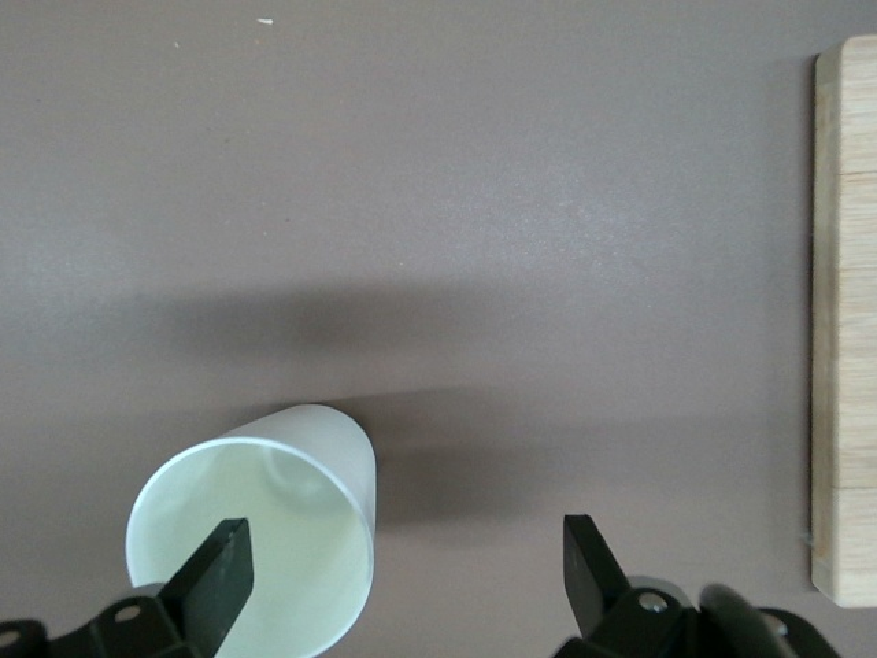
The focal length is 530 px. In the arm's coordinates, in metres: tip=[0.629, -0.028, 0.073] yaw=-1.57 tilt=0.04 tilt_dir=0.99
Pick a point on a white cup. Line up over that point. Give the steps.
White cup: at (293, 472)
Spot straight below the gripper: (421, 447)
Offset right in the picture ≈ -0.058 m
Offset up in the picture ≈ -0.010 m
Picture right, in the arm's axes = (cos(yaw), sin(yaw)) = (cos(-1.57), sin(-1.57)) = (0.001, -1.000)
Picture up, in the arm's axes = (-sin(yaw), cos(yaw)) = (1.000, 0.001)
Move = offset right × picture right + offset up × picture up = -0.058 × (0.001, -1.000) + (-0.010) × (1.000, 0.001) = (-0.010, 0.058) m
Goal = tip + move = (0.629, -0.028) + (-0.010, 0.058) = (0.619, 0.030) m
Distance to move = √((-0.010)² + 0.058²) = 0.059 m
Lined up before moving (within 0.02 m)? 0.059 ≥ 0.02, so no
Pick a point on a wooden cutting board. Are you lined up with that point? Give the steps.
Wooden cutting board: at (844, 188)
Spot straight below the gripper: (421, 447)
Offset right in the picture ≈ 0.173 m
Offset up in the picture ≈ 0.109 m
Picture right, in the arm's axes = (cos(yaw), sin(yaw)) = (cos(-1.57), sin(-1.57)) = (0.001, -1.000)
Picture up, in the arm's axes = (-sin(yaw), cos(yaw)) = (1.000, 0.001)
Move = offset right × picture right + offset up × picture up = 0.173 × (0.001, -1.000) + 0.109 × (1.000, 0.001) = (0.109, -0.173) m
Goal = tip + move = (0.629, -0.028) + (0.109, -0.173) = (0.738, -0.201) m
Distance to move = √(0.109² + (-0.173)²) = 0.204 m
Lined up (within 0.02 m)? 0.204 ≥ 0.02, so no
